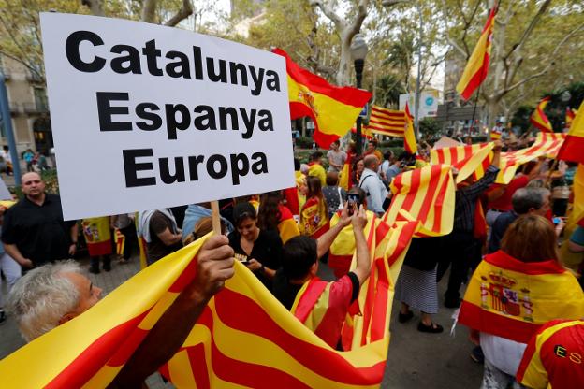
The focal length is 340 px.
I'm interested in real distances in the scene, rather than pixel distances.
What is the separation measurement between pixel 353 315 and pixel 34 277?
5.72 feet

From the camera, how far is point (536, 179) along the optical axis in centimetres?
471

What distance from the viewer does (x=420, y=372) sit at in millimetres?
3254

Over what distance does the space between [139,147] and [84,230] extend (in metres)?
5.50

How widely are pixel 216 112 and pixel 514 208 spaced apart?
319cm

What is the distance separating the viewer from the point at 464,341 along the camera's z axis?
12.1 feet

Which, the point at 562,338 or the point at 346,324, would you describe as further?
the point at 346,324

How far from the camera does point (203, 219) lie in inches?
119

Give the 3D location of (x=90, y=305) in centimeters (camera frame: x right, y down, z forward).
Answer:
(-84, 46, 141)

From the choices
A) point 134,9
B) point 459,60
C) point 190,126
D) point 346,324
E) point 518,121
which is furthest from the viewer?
point 518,121

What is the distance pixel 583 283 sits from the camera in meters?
3.06

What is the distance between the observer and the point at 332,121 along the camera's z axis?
454cm

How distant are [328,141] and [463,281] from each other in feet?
8.76

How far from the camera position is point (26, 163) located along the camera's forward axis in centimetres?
2595

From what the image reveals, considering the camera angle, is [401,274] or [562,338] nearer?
[562,338]

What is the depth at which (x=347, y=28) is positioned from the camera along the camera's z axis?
32.8 feet

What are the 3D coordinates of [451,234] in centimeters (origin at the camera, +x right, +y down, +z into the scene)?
(197, 49, 416)

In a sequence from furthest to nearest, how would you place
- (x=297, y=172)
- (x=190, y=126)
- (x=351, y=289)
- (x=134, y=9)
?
(x=134, y=9), (x=297, y=172), (x=351, y=289), (x=190, y=126)

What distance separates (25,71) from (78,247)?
38.1 m

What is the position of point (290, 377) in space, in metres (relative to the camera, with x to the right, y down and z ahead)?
(-0.01, 0.84, 1.55)

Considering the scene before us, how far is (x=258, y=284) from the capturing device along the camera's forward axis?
1.46 metres

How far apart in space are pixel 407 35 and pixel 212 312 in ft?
80.8

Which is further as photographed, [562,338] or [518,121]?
[518,121]
